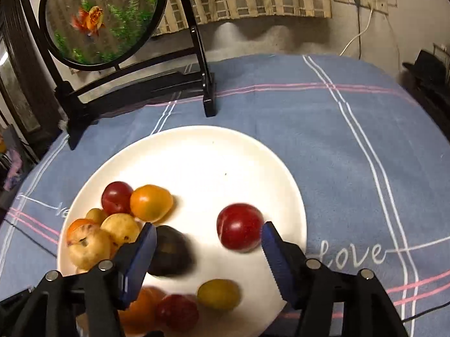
- Which is it for the orange fruit seen at (x=150, y=201) to reach the black stand seen at (x=113, y=99): farther from the camera, or closer to it?
- Farther
- Is the orange fruit seen at (x=150, y=201) thinner than 7 cm across? Answer yes or no.
- Yes
- Tell me which way the orange fruit seen at (x=150, y=201) should move sideways to be centred in the frame.
- Right
